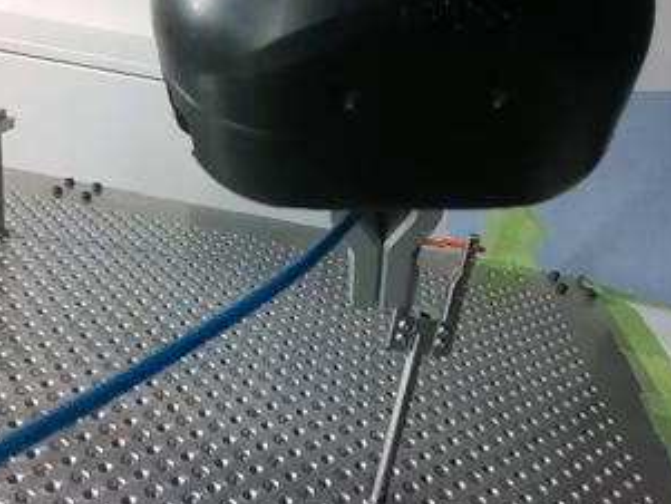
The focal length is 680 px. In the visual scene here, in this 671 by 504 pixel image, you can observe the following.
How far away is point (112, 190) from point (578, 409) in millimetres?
509

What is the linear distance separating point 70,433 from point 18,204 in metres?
0.35

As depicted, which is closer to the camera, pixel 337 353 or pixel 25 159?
pixel 337 353

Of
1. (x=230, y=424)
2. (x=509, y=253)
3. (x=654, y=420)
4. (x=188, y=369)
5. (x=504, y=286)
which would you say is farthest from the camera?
(x=509, y=253)

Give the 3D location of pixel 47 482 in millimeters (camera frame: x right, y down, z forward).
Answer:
(-149, 120, 348)

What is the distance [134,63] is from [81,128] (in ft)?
0.49

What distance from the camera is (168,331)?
0.50m

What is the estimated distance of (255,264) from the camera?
2.058 ft

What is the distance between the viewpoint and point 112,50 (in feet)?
3.86

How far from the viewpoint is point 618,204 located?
0.97 meters

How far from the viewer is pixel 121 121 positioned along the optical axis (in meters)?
1.17

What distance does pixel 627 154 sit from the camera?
3.364 ft

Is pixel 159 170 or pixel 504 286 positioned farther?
pixel 159 170

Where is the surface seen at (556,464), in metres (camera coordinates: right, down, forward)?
(0.142, 0.137, 0.437)

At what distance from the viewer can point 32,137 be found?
1.18 metres

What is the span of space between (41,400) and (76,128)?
871 mm

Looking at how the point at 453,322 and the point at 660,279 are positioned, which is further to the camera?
the point at 660,279

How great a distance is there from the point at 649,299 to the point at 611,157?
13.72 inches

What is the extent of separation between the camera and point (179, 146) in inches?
46.37

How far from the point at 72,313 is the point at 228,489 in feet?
0.67

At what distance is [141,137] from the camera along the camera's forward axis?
1.18m

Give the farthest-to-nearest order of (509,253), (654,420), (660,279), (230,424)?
(660,279) > (509,253) > (654,420) > (230,424)

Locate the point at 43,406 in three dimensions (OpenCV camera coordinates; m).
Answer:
(-0.174, 0.092, 0.399)
